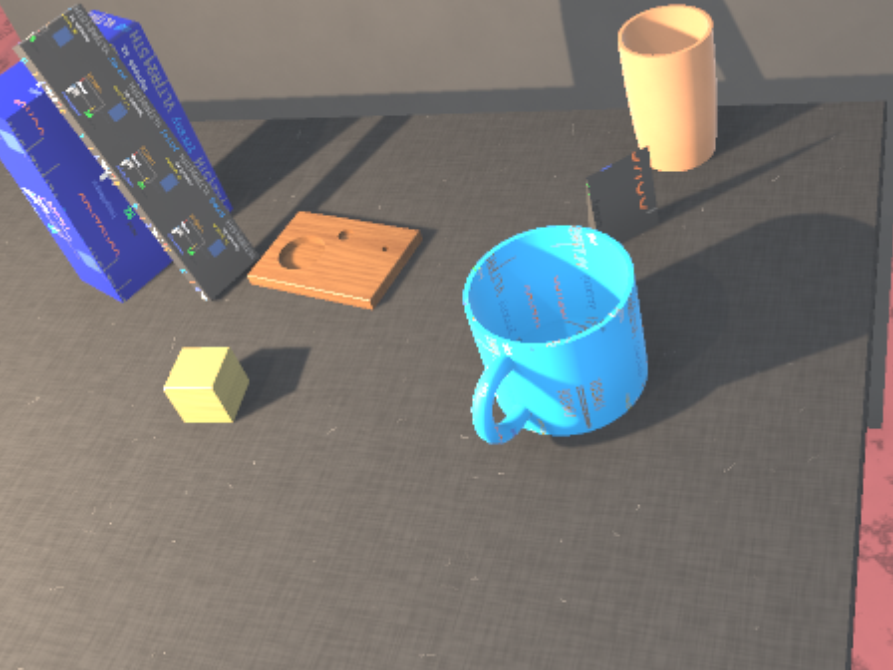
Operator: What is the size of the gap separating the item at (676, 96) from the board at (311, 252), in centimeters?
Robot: Approximately 15.0 centimetres.
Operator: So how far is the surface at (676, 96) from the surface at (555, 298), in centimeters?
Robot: Approximately 14.6 centimetres.
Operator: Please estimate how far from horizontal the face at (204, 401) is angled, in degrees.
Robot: Approximately 90 deg.
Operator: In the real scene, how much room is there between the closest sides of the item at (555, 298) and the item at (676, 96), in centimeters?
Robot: Approximately 12.7 centimetres.
